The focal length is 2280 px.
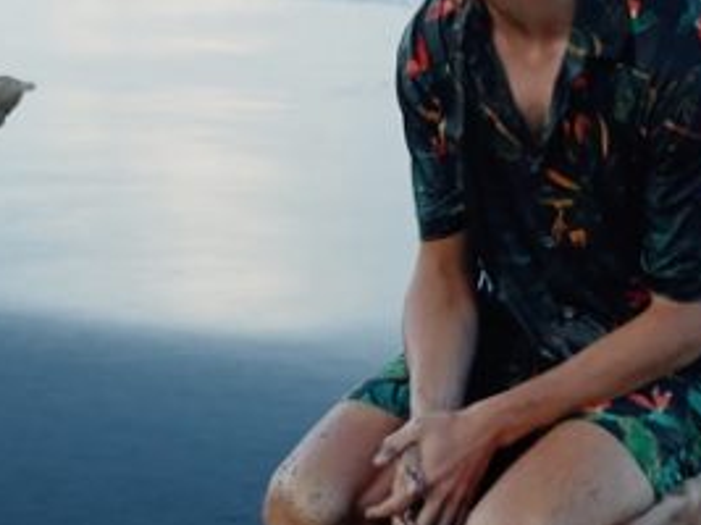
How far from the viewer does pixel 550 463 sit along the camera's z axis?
13.5ft

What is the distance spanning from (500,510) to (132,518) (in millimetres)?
773

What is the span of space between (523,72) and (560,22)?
0.41ft

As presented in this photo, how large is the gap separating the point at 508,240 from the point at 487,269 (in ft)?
0.49

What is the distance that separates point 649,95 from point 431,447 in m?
0.74

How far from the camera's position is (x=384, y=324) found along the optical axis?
5.89 metres

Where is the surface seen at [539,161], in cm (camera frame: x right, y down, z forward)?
(34, -18, 417)

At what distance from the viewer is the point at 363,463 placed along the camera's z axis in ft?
14.2

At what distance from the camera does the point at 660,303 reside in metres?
4.12

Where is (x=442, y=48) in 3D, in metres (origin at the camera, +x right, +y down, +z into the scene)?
(0.17, -0.40, 4.25)

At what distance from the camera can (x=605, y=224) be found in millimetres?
4198

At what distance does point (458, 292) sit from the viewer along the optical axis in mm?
4414

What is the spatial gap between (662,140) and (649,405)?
1.67 ft

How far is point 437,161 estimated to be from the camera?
4.34 m

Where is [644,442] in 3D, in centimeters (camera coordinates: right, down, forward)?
(52, 32, 418)

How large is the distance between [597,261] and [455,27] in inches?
19.7

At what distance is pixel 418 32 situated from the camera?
432 centimetres

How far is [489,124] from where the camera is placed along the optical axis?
4221mm
